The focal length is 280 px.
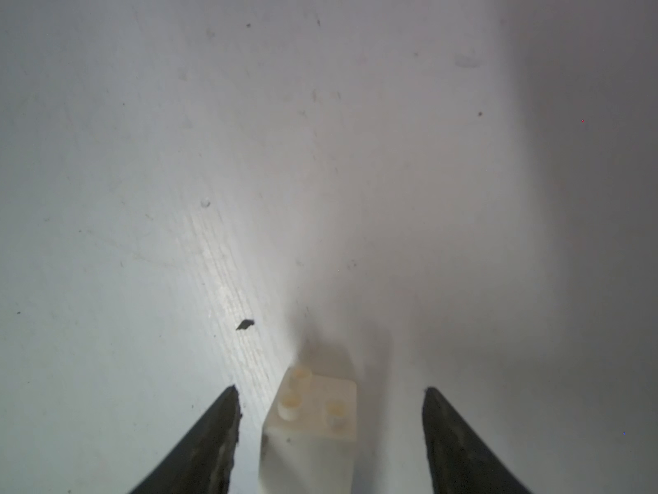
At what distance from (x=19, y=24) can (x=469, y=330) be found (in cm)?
21.8

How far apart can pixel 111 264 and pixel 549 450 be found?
0.203 meters

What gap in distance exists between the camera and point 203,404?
12.8 centimetres

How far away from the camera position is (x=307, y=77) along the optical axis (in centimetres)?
10.4

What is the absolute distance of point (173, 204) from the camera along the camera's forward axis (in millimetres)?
115

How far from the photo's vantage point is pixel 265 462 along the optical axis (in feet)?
0.245

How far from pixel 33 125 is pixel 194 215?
7.9 cm

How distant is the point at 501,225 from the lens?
0.107m

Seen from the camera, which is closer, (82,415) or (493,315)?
(493,315)

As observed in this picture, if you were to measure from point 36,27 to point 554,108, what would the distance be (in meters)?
0.204

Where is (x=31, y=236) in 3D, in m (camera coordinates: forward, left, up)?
(0.123, 0.135, 0.004)

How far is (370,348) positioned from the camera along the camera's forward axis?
11.8 centimetres

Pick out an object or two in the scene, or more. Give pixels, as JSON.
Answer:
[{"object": "white lego brick", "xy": [312, 423]}]

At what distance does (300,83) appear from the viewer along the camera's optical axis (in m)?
0.105

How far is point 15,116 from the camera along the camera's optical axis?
0.380ft

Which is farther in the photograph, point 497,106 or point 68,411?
point 68,411

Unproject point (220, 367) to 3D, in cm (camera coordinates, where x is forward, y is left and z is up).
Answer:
(12.5, 4.9, -5.1)

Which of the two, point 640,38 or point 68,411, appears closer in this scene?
point 640,38
